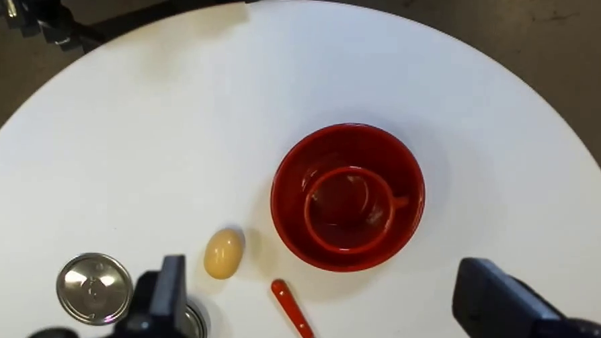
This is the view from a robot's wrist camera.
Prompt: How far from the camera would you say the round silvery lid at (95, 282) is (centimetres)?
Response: Roughly 62.2 cm.

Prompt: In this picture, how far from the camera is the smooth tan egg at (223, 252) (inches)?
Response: Roughly 22.2 in.

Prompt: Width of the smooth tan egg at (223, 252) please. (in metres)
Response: Roughly 0.042 m.

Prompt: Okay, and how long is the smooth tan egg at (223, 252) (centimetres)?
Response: Roughly 6.0 cm.

